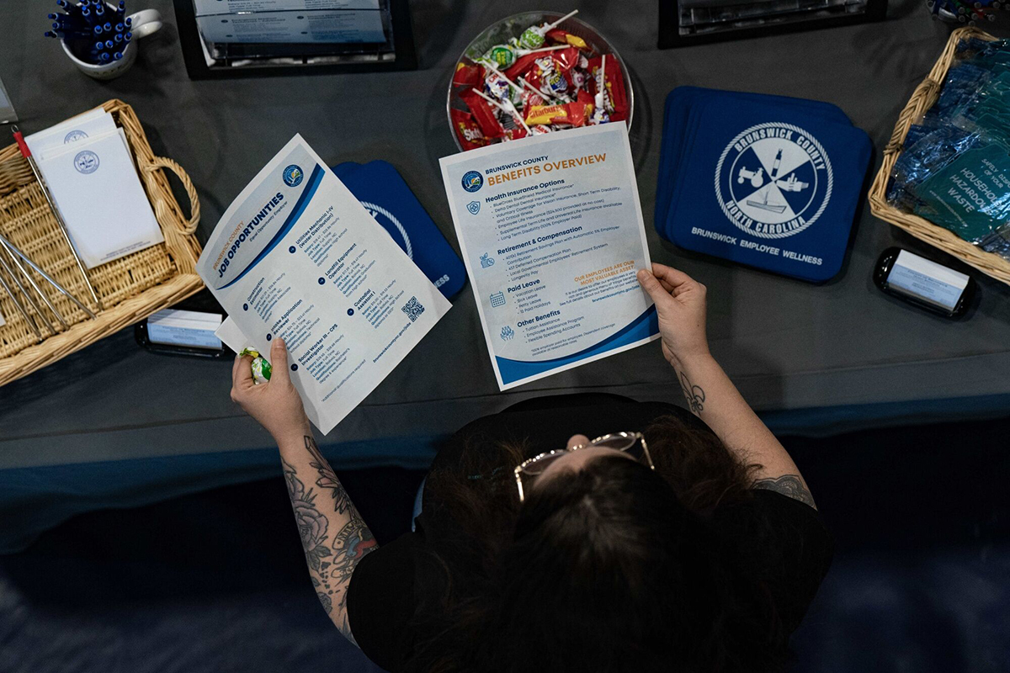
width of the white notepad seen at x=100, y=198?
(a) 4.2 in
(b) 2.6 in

a

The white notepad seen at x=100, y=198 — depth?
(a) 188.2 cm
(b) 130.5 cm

b

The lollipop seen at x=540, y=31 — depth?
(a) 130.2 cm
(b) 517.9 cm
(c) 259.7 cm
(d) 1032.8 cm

a

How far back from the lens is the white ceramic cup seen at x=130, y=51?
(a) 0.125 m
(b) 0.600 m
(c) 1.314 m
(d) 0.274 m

c

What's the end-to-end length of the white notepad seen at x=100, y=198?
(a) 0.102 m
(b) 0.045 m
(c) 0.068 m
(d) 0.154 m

d

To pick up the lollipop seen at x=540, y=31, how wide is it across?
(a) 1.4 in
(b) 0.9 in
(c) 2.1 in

b

